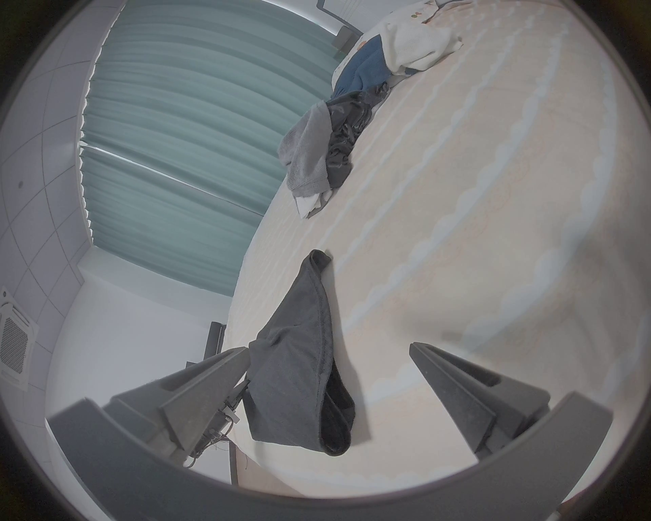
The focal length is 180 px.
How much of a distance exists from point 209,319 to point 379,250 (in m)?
2.785

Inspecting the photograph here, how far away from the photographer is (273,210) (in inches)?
40.00

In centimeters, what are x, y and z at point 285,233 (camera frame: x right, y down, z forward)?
(-12.3, -8.5, 53.6)

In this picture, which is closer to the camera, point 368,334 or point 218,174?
point 368,334

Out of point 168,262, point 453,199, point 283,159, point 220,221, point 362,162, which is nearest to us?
point 453,199

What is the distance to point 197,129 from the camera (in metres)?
1.042

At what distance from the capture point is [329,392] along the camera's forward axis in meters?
0.148

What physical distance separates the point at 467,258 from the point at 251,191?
1772 millimetres

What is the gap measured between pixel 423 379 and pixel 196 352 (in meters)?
3.053

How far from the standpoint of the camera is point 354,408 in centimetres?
13.1

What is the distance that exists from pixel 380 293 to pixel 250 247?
143.9cm

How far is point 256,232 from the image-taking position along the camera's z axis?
140.8 centimetres

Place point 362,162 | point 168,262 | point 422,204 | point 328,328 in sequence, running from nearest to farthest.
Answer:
1. point 422,204
2. point 328,328
3. point 362,162
4. point 168,262

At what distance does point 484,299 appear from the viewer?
0.276 ft

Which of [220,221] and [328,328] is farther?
[220,221]

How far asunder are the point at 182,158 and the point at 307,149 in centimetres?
168.2

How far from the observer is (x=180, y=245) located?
1792mm

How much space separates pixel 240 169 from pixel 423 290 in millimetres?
1725

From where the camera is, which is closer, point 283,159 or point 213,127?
point 283,159

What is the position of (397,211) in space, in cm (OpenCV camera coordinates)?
(7.7, -5.2, 17.5)

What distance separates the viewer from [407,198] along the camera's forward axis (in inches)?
6.63

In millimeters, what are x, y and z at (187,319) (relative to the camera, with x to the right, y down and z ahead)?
(-2021, 865, 2111)

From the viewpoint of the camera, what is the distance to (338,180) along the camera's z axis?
0.308m
